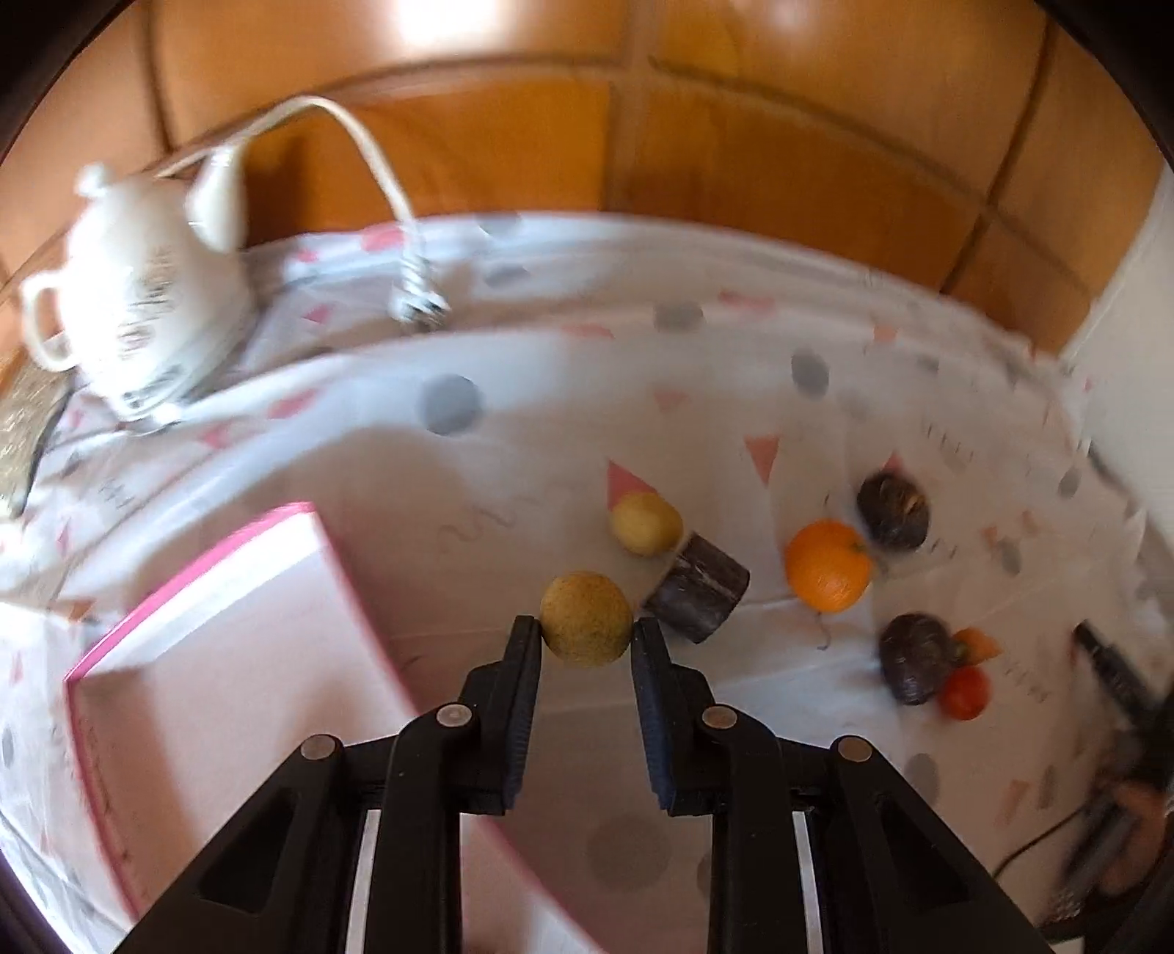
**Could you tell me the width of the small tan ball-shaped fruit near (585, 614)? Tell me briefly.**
Measured across, the small tan ball-shaped fruit near (585, 614) comes to 2.5 centimeters.

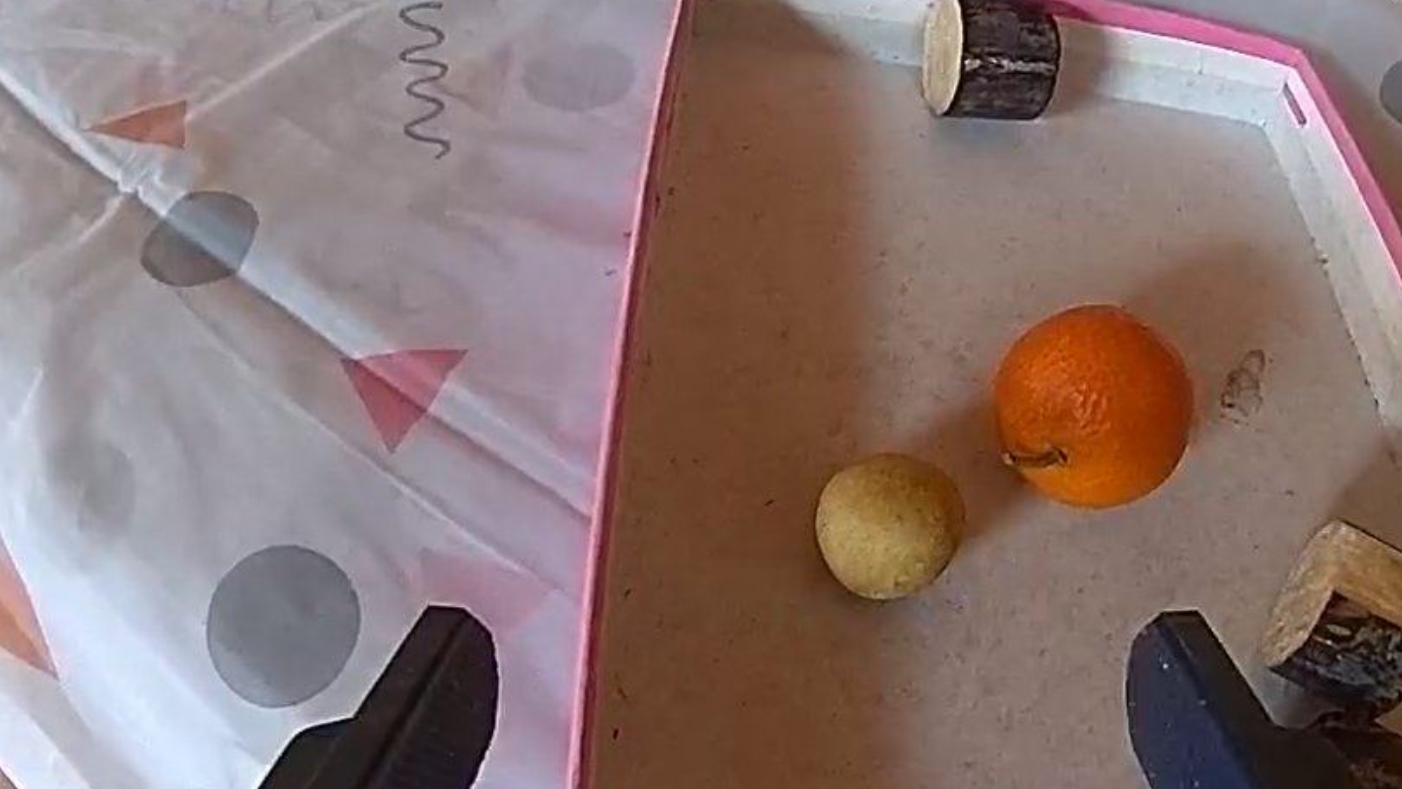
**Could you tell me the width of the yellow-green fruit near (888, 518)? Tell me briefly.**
Measured across, the yellow-green fruit near (888, 518) comes to 2.5 centimeters.

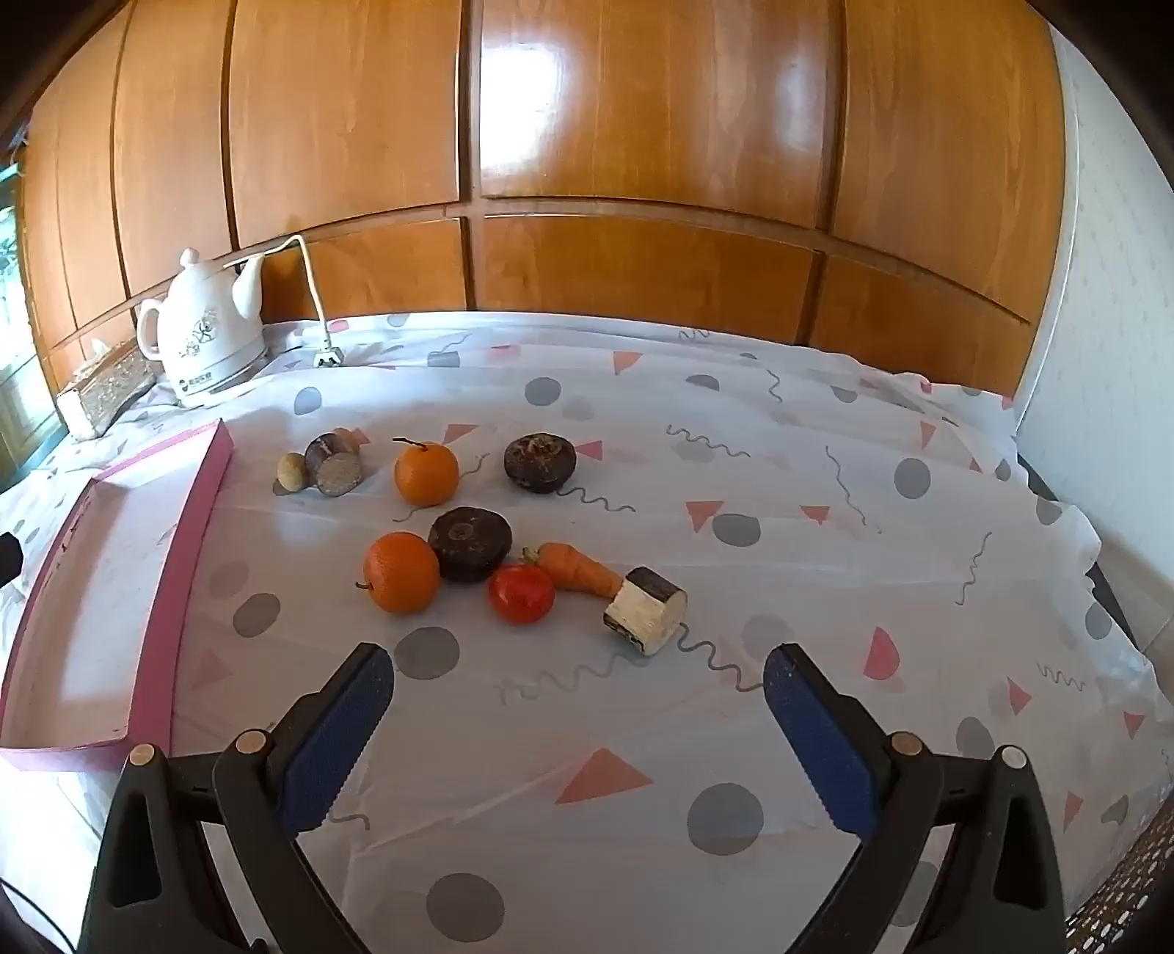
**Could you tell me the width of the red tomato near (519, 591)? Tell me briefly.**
Measured across, the red tomato near (519, 591) comes to 3.0 centimeters.

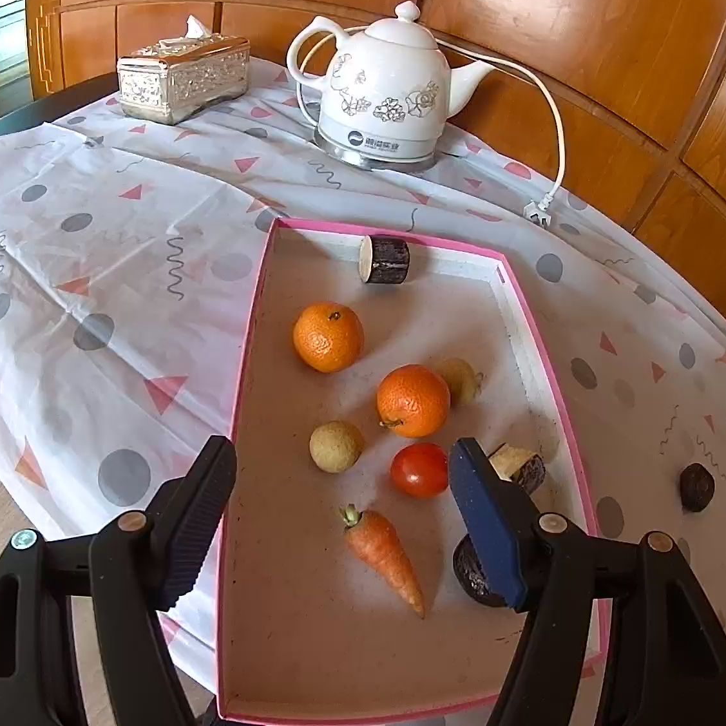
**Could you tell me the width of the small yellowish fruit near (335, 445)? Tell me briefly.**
Measured across, the small yellowish fruit near (335, 445) comes to 2.7 centimeters.

